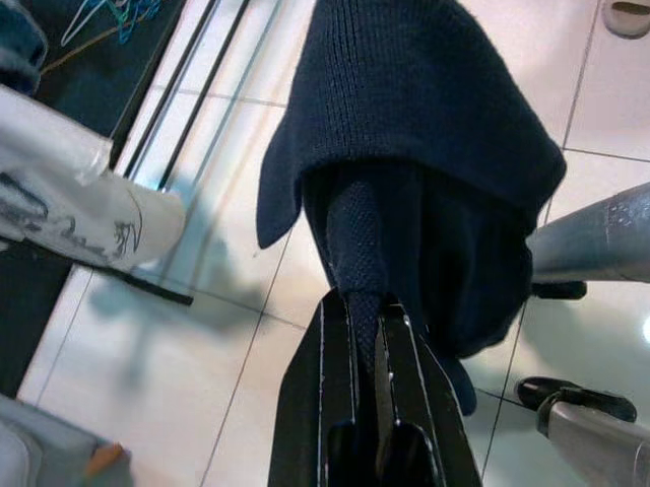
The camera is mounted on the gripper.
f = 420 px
Which one is more in the foreground, pixel (557,403) or pixel (115,211)? -> Pixel (557,403)
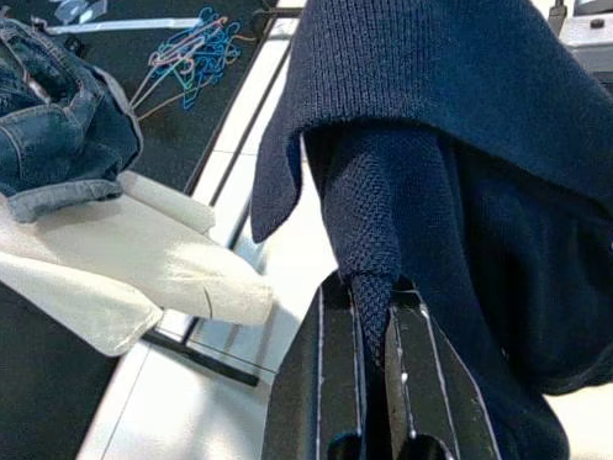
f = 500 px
Which one is more in the foreground, pixel (191,83) or pixel (10,175)? -> Pixel (10,175)
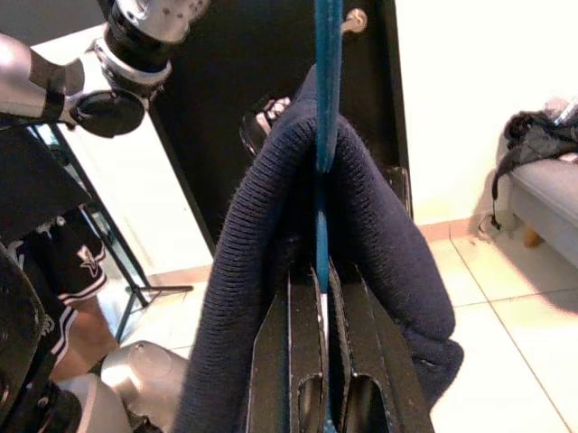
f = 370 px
Which one is more in the foreground, pixel (312,409) or pixel (339,271)? -> Pixel (312,409)
